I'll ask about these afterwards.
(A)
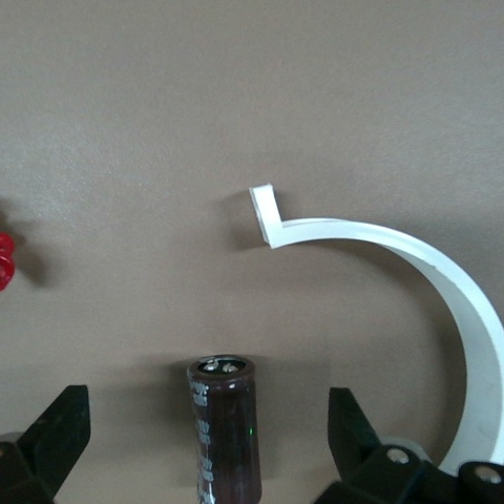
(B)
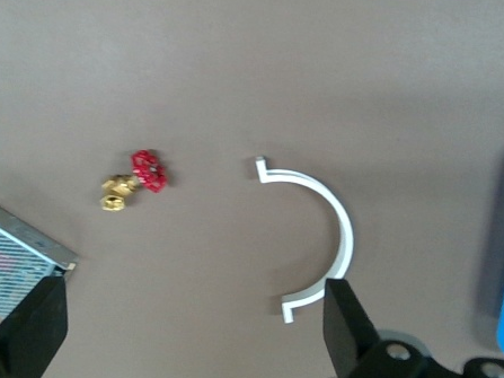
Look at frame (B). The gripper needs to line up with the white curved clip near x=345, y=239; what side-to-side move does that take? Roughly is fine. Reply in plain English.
Around 149 millimeters to the right.
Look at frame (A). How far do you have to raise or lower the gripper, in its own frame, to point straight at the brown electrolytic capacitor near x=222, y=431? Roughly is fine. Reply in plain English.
That's 11 millimeters down, gripper frame.
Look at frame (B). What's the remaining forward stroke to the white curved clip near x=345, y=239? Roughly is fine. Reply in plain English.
323 millimeters more.
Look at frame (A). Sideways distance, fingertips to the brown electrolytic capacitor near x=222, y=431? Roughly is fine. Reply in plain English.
6 millimeters to the right, approximately.
